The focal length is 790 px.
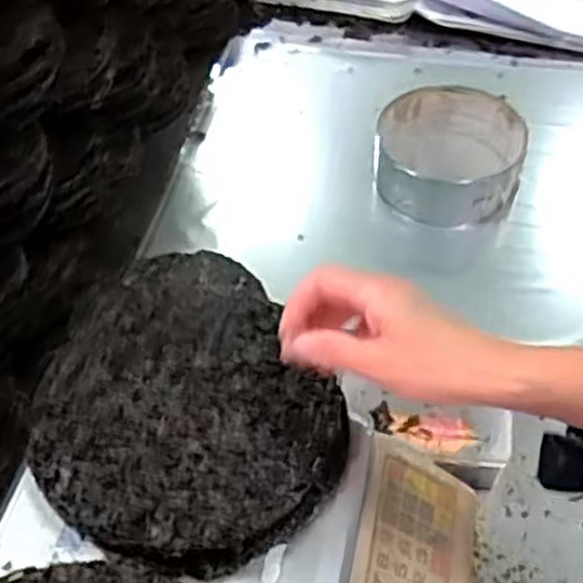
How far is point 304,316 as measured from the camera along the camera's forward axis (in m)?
0.486

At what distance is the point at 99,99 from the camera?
3.325ft

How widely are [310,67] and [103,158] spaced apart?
1.638 ft

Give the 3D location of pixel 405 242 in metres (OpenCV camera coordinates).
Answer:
(0.161, -0.070, 1.103)

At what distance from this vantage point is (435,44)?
1.368 meters

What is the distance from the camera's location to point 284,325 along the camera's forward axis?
494mm

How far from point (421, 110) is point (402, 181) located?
0.176 m

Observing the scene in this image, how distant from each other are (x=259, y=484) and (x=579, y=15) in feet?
3.983

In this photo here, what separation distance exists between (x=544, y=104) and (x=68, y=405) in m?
1.014

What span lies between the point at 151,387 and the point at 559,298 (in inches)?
25.07

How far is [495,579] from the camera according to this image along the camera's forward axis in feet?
2.516

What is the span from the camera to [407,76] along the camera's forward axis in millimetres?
1317

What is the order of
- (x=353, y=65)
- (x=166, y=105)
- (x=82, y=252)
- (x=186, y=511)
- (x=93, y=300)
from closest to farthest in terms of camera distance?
(x=186, y=511) < (x=93, y=300) < (x=82, y=252) < (x=166, y=105) < (x=353, y=65)

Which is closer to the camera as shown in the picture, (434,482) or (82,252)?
(434,482)

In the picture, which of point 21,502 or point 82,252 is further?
point 82,252

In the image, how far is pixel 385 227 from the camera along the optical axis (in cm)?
109.4

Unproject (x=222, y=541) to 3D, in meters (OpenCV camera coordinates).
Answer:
(-0.041, 0.152, 0.480)

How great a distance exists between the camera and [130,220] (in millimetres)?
1115

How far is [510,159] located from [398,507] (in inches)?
26.20

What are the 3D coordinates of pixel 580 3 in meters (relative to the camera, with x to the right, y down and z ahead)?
(0.521, -0.520, 1.388)

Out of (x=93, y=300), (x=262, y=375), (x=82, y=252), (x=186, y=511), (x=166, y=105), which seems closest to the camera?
(x=186, y=511)

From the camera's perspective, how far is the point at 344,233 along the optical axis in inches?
43.75

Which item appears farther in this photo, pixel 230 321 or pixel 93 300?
pixel 93 300
